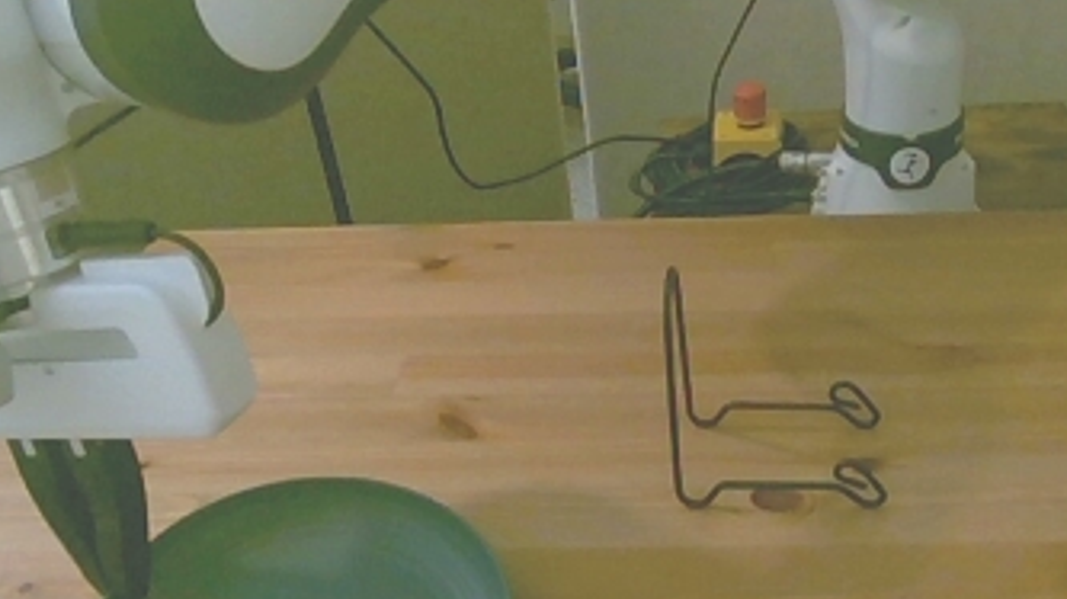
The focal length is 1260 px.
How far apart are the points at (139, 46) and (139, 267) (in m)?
0.097
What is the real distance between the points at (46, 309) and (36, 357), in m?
0.027
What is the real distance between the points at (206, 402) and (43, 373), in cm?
7.9
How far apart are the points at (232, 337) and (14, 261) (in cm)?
8.9
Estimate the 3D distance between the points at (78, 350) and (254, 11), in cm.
17.2
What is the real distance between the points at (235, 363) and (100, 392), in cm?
5.7
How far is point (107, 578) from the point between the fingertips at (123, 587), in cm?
1.9
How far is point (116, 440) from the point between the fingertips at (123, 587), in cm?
8.4
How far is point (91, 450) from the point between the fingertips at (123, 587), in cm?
8.9
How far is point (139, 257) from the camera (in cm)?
52.2
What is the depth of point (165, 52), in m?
0.471
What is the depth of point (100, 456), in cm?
57.2
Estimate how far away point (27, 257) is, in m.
0.514
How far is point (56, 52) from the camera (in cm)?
52.3
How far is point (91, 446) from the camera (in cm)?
56.5
